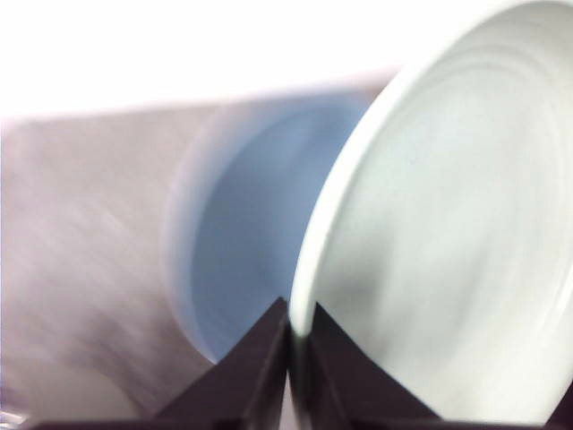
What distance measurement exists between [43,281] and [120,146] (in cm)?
22.9

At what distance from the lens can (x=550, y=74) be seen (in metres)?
0.157

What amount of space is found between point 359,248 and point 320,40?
0.378m

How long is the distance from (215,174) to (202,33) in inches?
12.76

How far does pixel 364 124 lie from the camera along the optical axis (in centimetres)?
10.3

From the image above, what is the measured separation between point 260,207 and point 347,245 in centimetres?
15.1

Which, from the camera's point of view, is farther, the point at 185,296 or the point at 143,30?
the point at 143,30

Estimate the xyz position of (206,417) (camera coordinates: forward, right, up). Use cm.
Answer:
(6.7, -1.4, -3.4)

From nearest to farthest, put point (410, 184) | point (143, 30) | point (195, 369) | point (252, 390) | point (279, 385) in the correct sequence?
point (252, 390) < point (279, 385) < point (410, 184) < point (195, 369) < point (143, 30)

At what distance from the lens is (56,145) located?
72.5 centimetres

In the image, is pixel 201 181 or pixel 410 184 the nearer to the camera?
pixel 410 184

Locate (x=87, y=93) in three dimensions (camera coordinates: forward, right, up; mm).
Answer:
(680, -346, 202)

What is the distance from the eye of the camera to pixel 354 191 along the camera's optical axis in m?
0.124

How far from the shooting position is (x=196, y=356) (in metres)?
0.409

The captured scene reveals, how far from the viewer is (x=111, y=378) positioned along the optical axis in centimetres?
43.5

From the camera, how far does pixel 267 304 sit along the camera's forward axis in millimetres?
307

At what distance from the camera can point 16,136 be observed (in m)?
0.805

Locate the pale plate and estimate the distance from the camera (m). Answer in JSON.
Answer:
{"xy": [448, 233], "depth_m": 0.175}
